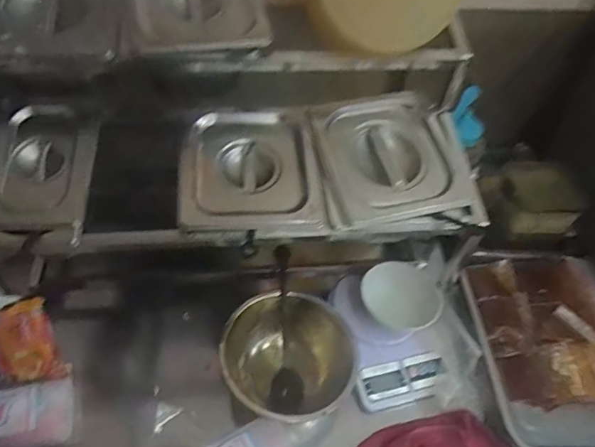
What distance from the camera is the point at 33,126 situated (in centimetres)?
52.3

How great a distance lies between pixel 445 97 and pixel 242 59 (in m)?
0.274

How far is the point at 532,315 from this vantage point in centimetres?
69.4

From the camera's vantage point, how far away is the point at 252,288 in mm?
714

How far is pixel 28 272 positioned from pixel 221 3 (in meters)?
0.428

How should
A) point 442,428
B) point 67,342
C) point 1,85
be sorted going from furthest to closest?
point 67,342 → point 442,428 → point 1,85

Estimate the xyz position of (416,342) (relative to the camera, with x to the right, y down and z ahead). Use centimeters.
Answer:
(16.3, 16.5, 65.5)

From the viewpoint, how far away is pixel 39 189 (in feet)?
1.604

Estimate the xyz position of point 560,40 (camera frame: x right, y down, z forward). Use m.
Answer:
(0.413, -0.287, 0.761)

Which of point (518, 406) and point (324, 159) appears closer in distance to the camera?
point (324, 159)

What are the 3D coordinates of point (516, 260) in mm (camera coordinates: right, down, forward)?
(339, 58, 745)

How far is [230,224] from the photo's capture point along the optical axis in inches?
19.72

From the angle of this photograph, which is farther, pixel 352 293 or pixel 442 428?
pixel 352 293

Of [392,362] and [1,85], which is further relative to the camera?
[392,362]

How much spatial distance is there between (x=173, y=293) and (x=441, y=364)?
0.397m

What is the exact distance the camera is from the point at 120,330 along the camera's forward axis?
74.4 cm

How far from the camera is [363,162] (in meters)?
0.573

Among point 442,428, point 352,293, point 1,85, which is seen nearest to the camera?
point 1,85

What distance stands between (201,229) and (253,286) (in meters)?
0.235

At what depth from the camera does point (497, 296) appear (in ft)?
2.351

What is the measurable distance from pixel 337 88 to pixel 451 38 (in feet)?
0.476

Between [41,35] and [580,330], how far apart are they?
77.8 cm

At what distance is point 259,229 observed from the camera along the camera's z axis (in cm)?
51.0
